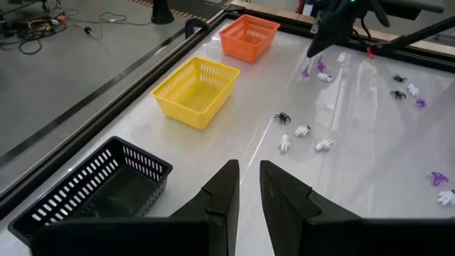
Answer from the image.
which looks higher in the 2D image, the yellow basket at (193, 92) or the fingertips In the 2D image, the yellow basket at (193, 92) appears higher than the fingertips.
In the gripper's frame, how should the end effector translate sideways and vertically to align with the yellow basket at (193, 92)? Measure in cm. It's 8.9 centimeters left and 3.8 centimeters down.
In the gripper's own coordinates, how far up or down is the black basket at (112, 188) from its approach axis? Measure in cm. Go 14.2 centimeters down.
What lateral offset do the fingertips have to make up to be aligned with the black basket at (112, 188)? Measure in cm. Roughly 18.6 centimeters left.
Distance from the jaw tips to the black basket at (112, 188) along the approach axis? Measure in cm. Estimated 19.5 centimeters.
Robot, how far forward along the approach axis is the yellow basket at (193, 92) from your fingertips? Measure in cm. 40.1 centimeters more.
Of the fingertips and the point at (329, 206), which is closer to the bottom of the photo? The point at (329, 206) is closer to the bottom edge than the fingertips.
